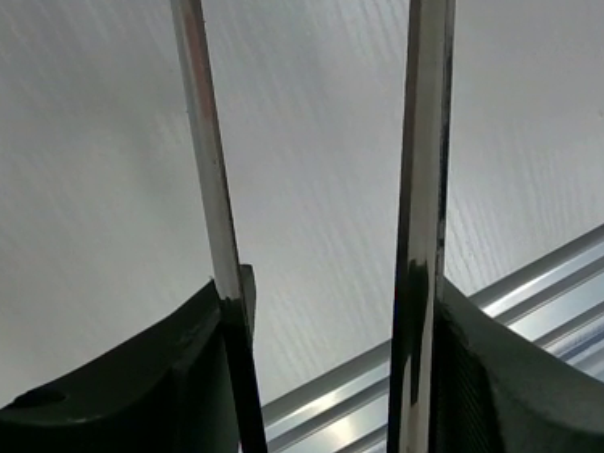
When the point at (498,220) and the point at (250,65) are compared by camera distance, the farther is the point at (498,220).
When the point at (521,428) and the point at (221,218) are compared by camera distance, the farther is the point at (221,218).
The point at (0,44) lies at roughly 0.162 meters from the camera.
